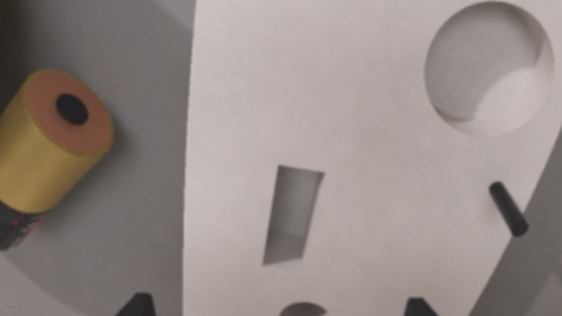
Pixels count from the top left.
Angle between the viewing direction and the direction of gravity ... 28 degrees
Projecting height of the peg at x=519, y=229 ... 1.9 centimetres
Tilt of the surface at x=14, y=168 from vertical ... 88 degrees
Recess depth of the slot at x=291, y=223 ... 1.9 centimetres
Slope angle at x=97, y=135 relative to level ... 90 degrees
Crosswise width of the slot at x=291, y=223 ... 1.3 centimetres
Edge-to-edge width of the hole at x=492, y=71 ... 3.6 centimetres
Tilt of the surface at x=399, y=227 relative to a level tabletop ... 0 degrees
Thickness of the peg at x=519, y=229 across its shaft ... 0.5 centimetres
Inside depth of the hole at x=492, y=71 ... 1.2 centimetres
